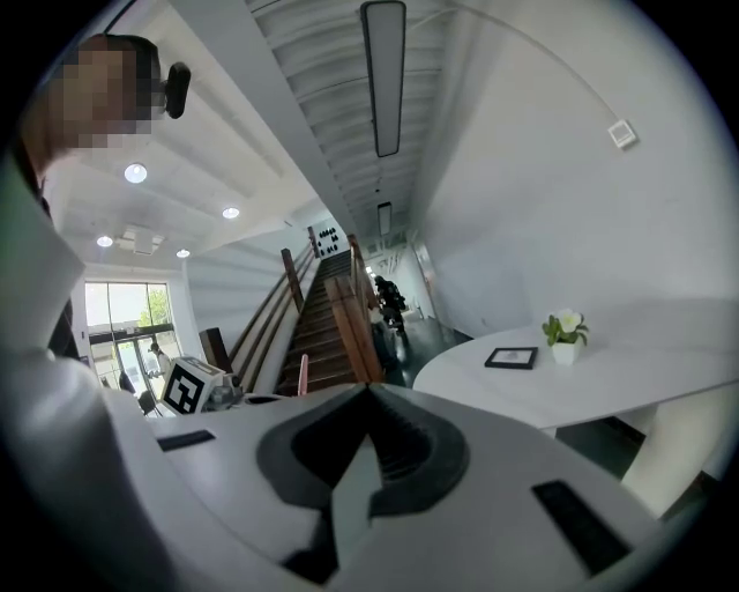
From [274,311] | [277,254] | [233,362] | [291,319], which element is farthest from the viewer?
[277,254]

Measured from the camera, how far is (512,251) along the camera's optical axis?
1.092m

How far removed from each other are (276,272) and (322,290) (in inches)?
39.14

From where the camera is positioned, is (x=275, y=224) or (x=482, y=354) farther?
(x=275, y=224)

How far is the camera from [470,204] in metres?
1.386

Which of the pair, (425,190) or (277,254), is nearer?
(425,190)

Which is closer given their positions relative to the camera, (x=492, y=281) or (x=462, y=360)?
(x=462, y=360)

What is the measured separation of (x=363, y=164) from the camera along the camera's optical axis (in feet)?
5.887

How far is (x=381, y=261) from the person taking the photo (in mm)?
4575

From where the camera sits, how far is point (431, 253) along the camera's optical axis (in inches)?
120.53

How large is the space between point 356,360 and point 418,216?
111.32 inches

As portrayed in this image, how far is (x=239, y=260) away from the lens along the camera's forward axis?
2.129 m

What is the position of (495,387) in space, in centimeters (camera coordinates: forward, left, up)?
(38.3, -33.9, -24.6)

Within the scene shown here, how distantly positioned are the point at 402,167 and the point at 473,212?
1.291 metres

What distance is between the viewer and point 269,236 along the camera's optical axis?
3142 millimetres

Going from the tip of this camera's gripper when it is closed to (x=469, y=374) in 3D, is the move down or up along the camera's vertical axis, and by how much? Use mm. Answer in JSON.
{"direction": "down", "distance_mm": 200}

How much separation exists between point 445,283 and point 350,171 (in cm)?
225.5

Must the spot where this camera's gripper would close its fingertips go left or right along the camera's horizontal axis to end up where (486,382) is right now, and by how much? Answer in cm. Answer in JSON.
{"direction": "right", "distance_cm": 34.4}

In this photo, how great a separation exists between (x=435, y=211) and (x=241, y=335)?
295.2 cm

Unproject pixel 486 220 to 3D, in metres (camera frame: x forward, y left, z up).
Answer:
(1.258, -0.988, 0.665)

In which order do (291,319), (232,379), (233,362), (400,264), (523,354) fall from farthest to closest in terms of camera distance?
(400,264) > (291,319) > (233,362) > (523,354) > (232,379)

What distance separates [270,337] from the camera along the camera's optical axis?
2.184 metres

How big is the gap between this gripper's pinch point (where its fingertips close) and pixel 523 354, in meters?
0.610

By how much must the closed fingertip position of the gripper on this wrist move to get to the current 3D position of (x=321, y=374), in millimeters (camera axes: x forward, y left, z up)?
(1833, 591, -860)

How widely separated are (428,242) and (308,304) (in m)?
2.577

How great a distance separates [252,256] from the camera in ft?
8.001

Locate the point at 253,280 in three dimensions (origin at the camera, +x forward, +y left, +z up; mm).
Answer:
(2303, 1768, 261)
